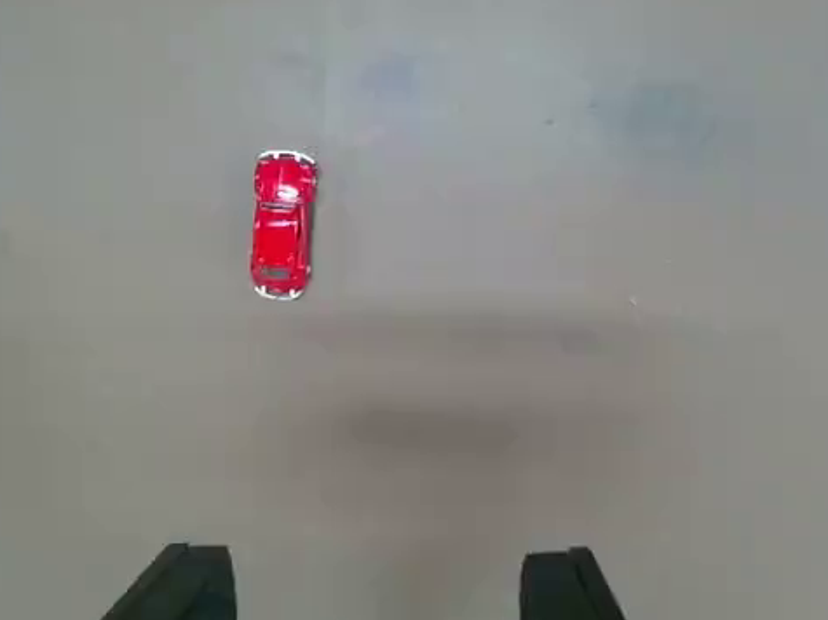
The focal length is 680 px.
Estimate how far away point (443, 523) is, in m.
0.611
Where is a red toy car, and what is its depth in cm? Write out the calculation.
Position in the image: (286, 175)
Edges: (280, 299), (287, 151)
Span in the image = √((287 - 280)² + (299 - 151)²) = 148 px
True span ≈ 11.7 cm
Depth = focal length × true span / span in the image = 680 × 11.7 / 148 = 53.8 cm
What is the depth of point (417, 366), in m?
0.575
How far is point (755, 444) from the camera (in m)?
0.586
